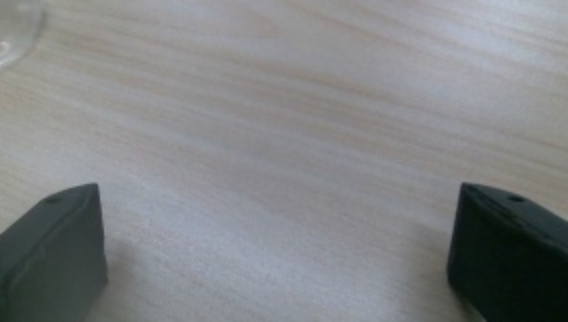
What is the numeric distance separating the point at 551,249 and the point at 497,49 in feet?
0.329

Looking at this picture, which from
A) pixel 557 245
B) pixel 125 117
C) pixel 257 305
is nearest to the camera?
pixel 557 245

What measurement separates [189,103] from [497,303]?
9.3 centimetres

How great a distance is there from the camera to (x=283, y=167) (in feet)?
0.395

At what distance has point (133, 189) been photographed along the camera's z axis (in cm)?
11.2

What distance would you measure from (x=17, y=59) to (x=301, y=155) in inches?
3.71

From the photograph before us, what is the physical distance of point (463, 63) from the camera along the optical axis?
0.481 ft

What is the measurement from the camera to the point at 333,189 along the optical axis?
118 mm

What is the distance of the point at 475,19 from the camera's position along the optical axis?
0.517 feet

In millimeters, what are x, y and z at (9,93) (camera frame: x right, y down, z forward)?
(-84, -21, 125)

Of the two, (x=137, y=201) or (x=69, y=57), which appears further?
(x=69, y=57)

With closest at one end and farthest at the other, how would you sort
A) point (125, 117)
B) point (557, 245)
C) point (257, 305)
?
point (557, 245)
point (257, 305)
point (125, 117)

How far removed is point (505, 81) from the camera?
14.4cm

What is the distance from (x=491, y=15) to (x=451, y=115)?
0.049m

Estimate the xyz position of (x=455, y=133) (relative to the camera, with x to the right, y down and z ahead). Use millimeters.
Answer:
(49, -8, 132)

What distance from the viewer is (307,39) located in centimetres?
14.6

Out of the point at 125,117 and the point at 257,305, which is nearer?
the point at 257,305

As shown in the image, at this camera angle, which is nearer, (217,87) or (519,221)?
(519,221)

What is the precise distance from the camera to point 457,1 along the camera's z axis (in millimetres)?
162

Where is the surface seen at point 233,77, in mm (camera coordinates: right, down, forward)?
(-16, -26, 135)

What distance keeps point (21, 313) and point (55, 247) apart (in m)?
0.013

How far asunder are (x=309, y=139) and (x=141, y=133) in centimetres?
4.8

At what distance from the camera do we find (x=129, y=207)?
0.110 m
